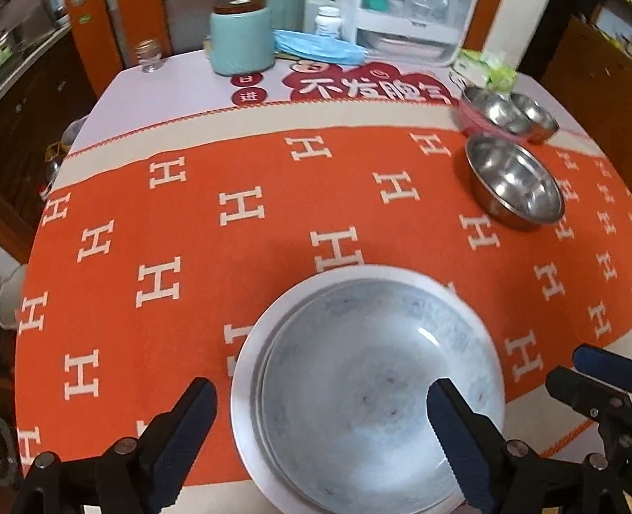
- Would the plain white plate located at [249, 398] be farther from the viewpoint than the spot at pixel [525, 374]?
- Nope.
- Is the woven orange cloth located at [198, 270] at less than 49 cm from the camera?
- Yep.
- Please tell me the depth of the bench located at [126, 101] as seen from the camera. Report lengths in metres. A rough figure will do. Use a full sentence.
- The bench located at [126, 101] lies at roughly 0.44 m from the camera.
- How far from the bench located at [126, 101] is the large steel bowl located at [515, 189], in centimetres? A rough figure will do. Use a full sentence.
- The straight-line distance between the large steel bowl located at [515, 189] and the bench located at [126, 101] is 65 cm.
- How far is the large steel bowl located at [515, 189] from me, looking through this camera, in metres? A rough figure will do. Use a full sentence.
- The large steel bowl located at [515, 189] is at a depth of 0.37 m.
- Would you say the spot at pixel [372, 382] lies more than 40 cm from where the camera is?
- Nope.
